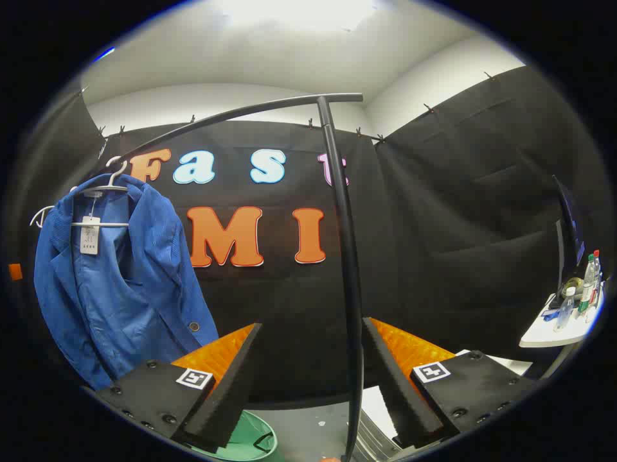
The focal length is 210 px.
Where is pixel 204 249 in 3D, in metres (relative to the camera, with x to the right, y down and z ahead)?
(-0.482, 0.098, 0.868)

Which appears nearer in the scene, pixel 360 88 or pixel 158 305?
pixel 158 305

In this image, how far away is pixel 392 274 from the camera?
1.179 m

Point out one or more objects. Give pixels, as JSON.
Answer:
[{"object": "white table", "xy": [556, 330]}, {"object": "jacket", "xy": [112, 289]}]

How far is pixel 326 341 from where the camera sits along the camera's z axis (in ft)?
3.095

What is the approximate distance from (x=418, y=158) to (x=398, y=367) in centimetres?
141.3

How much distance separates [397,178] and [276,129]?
0.918 metres

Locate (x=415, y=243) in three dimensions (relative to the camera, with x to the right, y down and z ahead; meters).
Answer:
(0.668, 0.086, 1.162)

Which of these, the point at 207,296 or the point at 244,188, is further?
the point at 244,188

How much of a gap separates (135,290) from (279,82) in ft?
9.608

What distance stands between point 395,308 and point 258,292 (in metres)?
0.835

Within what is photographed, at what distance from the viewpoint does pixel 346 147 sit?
1.353 m

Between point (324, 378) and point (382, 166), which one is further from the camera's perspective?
point (382, 166)

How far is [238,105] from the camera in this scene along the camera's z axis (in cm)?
177.5

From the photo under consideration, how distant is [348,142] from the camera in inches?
54.01

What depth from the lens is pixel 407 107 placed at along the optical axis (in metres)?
1.749

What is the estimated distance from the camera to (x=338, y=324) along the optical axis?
3.251ft

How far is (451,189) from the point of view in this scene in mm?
936
